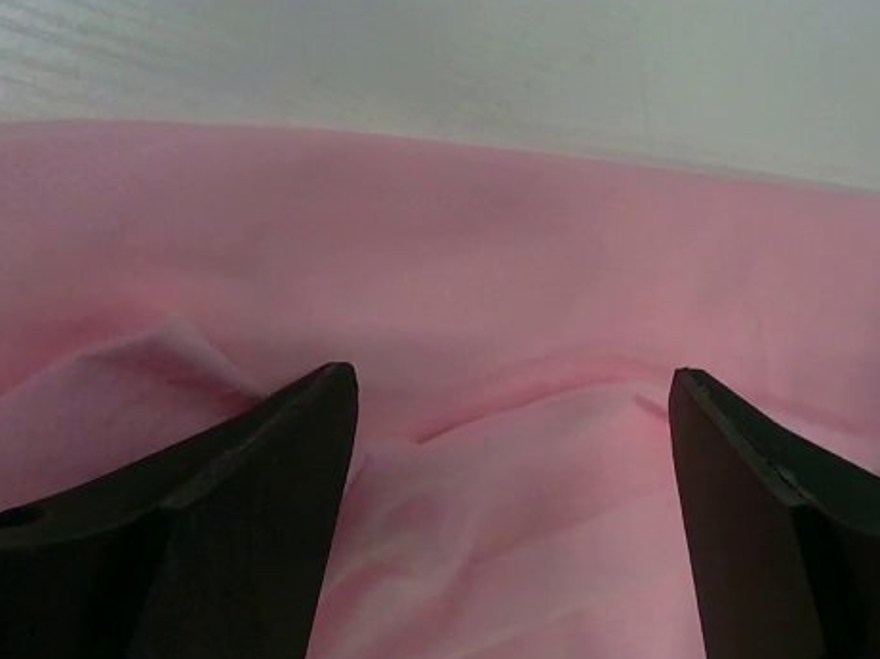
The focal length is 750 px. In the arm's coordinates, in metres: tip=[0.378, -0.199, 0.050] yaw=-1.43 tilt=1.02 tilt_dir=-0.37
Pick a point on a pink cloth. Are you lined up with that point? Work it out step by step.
Pink cloth: pixel (140, 277)
Spot straight below the gripper: (447, 368)
Error right in the image ≈ -0.062 m
Error up in the image ≈ 0.021 m
Image right, in the arm's axes = (cos(yaw), sin(yaw)) = (cos(-1.43), sin(-1.43)) = (0.140, -0.990)
Image up, in the arm's axes = (-sin(yaw), cos(yaw)) = (0.990, 0.140)
Move = error right · image right + error up · image up = -0.062 · (0.140, -0.990) + 0.021 · (0.990, 0.140) = (0.012, 0.064) m
Target = tip + move = (0.378, -0.199) + (0.012, 0.064) = (0.390, -0.135) m
Length of the move = √(0.012² + 0.064²) = 0.065 m
Lined up (within 0.02 m)? 0.065 ≥ 0.02, so no
